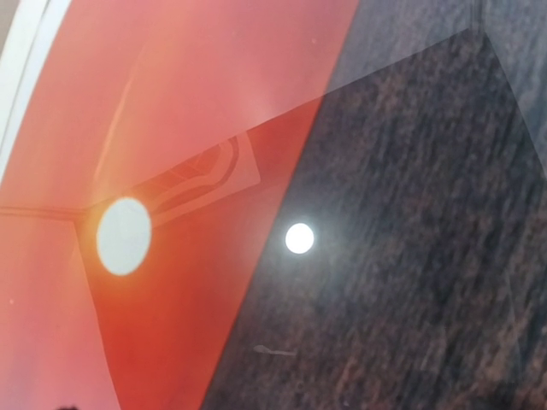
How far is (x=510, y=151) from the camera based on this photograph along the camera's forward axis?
99 millimetres

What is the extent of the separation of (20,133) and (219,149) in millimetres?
105

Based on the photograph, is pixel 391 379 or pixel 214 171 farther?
pixel 214 171

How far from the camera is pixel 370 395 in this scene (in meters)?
0.105

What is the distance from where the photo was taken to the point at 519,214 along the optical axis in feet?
0.316

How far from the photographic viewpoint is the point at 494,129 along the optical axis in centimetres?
10.1

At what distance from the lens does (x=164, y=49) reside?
0.146 metres

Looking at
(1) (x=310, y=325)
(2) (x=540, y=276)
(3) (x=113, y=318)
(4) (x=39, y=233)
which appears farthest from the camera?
(4) (x=39, y=233)

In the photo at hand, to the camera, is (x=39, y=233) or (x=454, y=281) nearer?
(x=454, y=281)

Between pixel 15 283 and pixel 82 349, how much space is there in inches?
1.87

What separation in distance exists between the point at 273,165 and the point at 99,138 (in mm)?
72

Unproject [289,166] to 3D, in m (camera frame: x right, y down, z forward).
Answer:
(0.006, -0.011, 0.122)

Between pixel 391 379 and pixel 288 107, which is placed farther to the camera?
pixel 288 107

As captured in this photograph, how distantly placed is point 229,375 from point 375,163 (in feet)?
0.239

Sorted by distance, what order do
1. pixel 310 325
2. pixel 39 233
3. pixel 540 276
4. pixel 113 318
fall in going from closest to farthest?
pixel 540 276, pixel 310 325, pixel 113 318, pixel 39 233

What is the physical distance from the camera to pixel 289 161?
12.2 cm

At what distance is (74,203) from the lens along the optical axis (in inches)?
6.12

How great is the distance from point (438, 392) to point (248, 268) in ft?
0.200

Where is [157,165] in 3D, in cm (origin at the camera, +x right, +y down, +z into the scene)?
(-3.7, -1.3, 14.1)

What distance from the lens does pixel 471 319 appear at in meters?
0.098

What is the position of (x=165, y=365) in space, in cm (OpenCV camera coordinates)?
(-3.3, 5.0, 13.1)

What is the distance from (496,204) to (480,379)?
4.3 cm

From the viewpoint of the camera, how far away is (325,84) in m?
0.121
